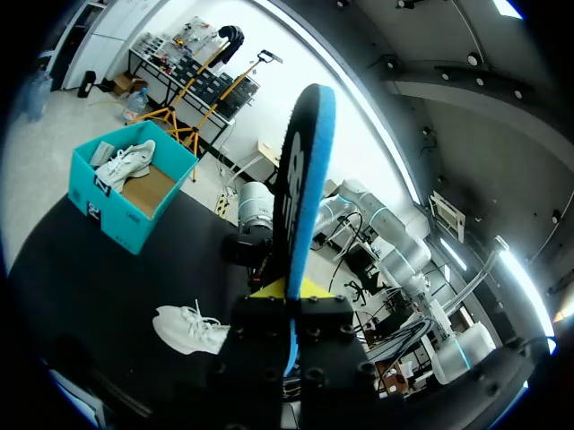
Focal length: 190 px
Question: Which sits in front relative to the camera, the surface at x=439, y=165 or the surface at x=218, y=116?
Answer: The surface at x=218, y=116

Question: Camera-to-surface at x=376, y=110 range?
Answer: ~8.8ft

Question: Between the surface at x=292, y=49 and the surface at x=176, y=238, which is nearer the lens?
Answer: The surface at x=176, y=238

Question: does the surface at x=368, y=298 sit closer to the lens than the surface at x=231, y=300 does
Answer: No

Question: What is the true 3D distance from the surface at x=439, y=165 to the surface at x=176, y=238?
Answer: ~17.8ft

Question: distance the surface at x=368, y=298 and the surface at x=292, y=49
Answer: ~17.9ft

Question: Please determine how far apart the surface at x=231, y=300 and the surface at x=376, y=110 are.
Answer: ~11.0ft

